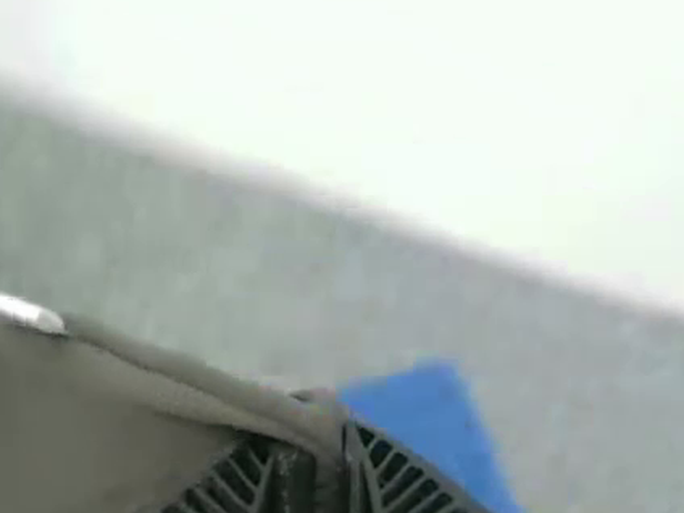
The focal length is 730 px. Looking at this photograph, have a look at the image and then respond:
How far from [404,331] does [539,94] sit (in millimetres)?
181

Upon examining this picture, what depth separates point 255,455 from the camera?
118 mm

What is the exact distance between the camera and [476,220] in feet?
1.81

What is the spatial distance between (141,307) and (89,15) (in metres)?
0.18

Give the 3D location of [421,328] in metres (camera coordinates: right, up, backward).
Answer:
(0.051, -0.046, -0.462)

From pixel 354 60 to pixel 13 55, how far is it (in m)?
0.21

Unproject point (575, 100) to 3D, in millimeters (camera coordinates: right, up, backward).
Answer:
(155, 103, -484)

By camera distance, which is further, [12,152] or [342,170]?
[342,170]

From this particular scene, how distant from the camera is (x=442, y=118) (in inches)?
19.53

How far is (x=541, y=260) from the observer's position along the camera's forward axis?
0.57 metres

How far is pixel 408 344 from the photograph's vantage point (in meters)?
0.45

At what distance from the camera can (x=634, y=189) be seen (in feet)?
1.75

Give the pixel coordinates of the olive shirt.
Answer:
(25, 460)

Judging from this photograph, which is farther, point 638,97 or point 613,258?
point 613,258

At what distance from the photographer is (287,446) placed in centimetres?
12.1

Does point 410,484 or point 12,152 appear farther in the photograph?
point 12,152

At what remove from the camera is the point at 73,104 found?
1.577ft

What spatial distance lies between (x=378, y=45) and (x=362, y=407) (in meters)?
0.23
